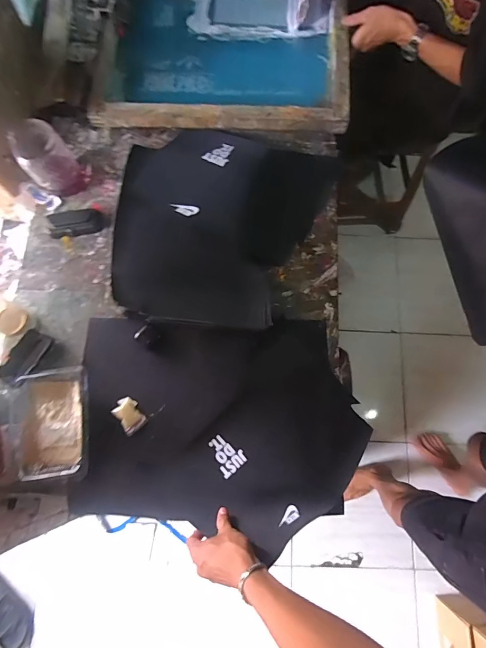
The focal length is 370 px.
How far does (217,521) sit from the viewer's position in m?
0.55

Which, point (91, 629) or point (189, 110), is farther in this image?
point (91, 629)

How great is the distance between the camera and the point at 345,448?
2.130 ft

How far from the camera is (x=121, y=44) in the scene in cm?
87.5

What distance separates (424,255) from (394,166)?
0.39 meters

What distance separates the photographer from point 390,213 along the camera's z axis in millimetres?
1298

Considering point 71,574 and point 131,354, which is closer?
point 131,354

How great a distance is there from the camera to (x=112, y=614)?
1.16 metres

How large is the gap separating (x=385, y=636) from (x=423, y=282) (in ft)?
3.68

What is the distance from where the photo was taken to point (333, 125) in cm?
77.1

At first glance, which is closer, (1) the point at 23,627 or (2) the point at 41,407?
(2) the point at 41,407

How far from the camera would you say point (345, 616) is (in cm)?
102.3

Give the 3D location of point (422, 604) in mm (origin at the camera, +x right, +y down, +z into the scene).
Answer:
(537, 838, 1020)

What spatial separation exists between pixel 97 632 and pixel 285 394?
1070mm

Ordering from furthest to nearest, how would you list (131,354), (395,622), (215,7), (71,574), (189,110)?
(71,574), (395,622), (215,7), (189,110), (131,354)

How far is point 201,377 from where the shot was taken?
69.7cm

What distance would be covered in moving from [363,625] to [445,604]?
0.24 metres

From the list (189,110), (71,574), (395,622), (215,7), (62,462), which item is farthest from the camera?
(71,574)

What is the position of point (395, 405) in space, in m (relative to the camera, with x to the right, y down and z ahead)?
(0.543, 0.289, 1.254)

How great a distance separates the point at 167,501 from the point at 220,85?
2.794 ft

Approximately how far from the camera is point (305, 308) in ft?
2.36

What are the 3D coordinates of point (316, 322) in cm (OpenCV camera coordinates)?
(14.5, -0.2, 71.0)

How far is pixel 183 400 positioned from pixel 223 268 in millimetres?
267
